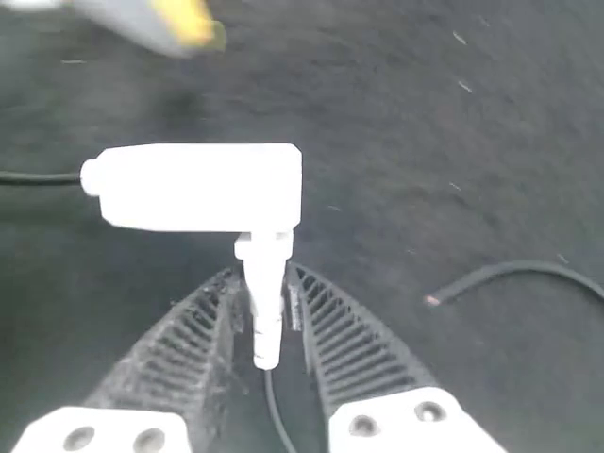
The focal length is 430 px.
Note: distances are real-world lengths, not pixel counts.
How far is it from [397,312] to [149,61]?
0.14 m

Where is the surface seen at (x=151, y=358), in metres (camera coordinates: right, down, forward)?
(-0.030, 0.029, 0.090)

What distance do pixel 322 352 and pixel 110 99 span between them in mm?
124

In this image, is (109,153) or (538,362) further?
(538,362)

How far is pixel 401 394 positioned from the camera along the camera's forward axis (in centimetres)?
8.1

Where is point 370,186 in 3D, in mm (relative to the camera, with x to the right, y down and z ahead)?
(30, -14, 174)

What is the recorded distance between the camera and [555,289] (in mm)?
183

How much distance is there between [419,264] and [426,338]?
0.094 feet

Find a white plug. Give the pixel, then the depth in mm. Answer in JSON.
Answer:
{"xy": [198, 185], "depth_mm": 106}

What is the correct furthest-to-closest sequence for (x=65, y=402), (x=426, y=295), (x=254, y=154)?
(x=426, y=295) > (x=65, y=402) > (x=254, y=154)

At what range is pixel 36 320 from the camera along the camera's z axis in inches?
5.71

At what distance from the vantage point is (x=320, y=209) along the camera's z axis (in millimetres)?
169

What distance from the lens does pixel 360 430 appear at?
76mm

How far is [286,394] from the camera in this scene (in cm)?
15.6

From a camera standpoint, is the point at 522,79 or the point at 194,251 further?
the point at 522,79

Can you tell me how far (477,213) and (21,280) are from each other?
17.5 cm

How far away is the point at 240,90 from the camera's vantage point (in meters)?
0.17

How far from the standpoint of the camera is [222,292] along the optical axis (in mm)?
113
